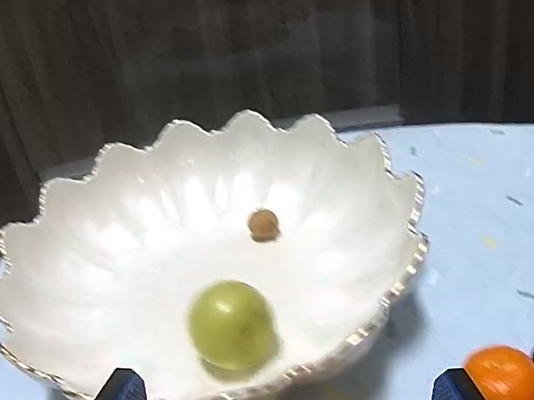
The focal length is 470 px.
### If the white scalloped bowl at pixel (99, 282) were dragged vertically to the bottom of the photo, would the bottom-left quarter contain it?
yes

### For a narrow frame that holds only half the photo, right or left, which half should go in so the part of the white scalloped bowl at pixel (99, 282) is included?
left

